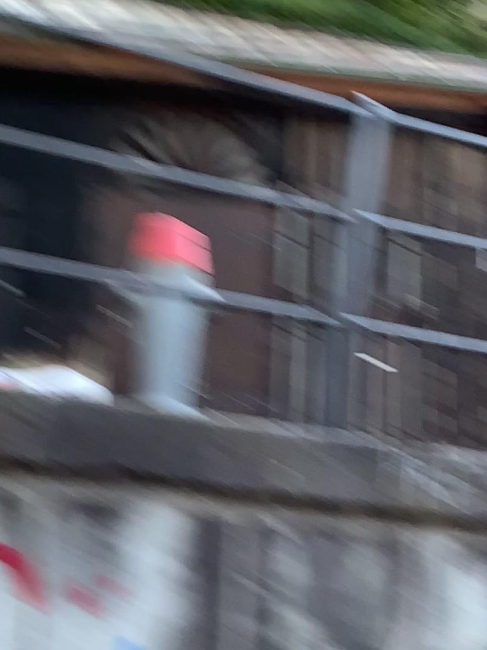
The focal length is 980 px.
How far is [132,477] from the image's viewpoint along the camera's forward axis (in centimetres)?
226

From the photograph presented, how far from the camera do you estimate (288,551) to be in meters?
2.38

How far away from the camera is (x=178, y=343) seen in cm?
340

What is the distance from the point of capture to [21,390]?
7.16 ft

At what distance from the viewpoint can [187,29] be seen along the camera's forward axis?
2.65 m

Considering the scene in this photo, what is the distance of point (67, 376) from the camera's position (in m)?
2.31

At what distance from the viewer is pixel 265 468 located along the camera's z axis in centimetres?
234

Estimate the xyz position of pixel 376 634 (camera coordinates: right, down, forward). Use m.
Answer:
(0.33, 0.78, 2.43)

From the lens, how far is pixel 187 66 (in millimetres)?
2680

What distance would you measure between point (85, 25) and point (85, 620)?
4.80 ft

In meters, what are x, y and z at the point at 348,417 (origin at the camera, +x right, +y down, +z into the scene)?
(0.29, 0.25, 2.67)

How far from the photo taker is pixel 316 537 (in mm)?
2411

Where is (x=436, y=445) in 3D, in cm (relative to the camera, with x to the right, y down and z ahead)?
(52, 32, 261)

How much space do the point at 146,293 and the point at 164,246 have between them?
0.24 meters
